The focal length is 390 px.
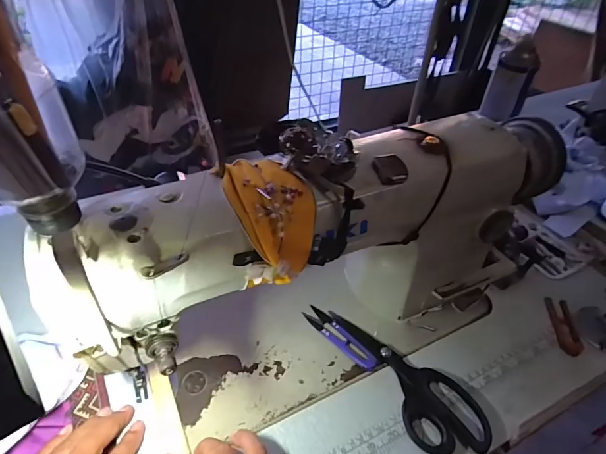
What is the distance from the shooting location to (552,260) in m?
0.546

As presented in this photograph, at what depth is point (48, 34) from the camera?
126.1 centimetres

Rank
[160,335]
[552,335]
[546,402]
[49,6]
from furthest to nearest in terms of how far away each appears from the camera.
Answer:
1. [49,6]
2. [552,335]
3. [546,402]
4. [160,335]

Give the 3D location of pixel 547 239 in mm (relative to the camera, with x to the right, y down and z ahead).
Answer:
(354, 19, 567)

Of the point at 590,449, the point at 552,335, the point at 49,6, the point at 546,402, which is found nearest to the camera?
the point at 546,402

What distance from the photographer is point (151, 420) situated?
14.64 inches

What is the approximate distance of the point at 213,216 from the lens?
0.264 meters

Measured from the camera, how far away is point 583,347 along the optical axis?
447mm

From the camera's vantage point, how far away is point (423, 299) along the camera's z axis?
0.459m

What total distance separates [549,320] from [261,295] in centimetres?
35.3

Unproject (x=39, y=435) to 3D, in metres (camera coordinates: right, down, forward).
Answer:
(-0.234, 0.186, 0.347)

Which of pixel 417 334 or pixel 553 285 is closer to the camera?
pixel 417 334

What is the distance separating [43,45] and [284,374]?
4.613 feet

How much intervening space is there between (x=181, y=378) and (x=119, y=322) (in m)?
0.166

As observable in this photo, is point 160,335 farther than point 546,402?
No

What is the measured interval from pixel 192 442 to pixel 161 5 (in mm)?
1372

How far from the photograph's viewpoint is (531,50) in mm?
612

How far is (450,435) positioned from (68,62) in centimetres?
151.4

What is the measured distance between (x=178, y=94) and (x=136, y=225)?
131.1 cm

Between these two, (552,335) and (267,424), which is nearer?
(267,424)

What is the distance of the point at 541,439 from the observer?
91.4 centimetres

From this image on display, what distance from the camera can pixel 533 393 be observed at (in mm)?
404

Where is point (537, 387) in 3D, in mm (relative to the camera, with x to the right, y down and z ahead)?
(246, 168, 410)
